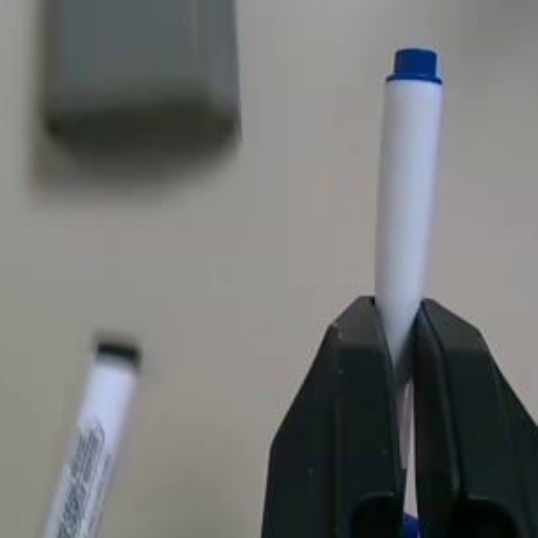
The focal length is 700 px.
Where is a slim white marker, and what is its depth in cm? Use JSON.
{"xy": [80, 487], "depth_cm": 20.1}
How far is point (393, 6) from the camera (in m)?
0.27
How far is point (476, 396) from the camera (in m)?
0.10
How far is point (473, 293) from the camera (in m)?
0.24
